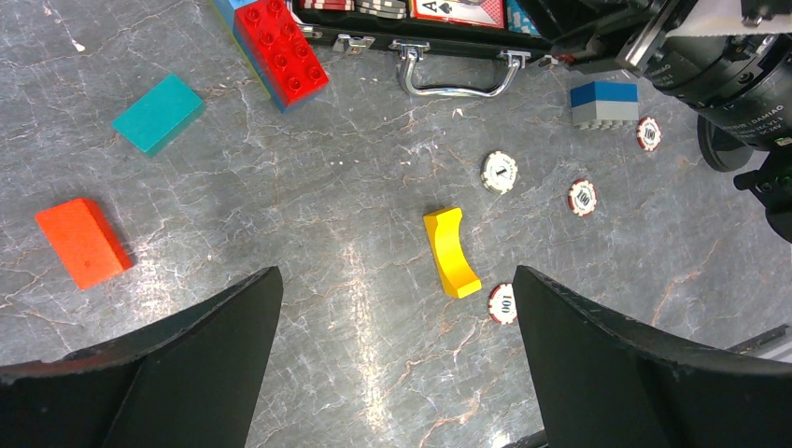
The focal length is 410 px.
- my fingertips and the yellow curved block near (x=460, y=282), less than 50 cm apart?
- yes
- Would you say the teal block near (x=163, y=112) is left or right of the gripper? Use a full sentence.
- From the hand's current position, the teal block near (x=163, y=112) is to the left.
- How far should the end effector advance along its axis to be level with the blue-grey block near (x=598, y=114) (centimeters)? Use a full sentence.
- Looking down the gripper's axis, the fingertips are behind the blue-grey block near (x=598, y=114) by 26.3 cm.
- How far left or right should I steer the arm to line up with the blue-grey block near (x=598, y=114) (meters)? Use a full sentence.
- The arm's lateral step to align the jaws with the blue-grey block near (x=598, y=114) is 0.200 m right.
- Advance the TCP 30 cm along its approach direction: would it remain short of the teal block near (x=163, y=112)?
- no
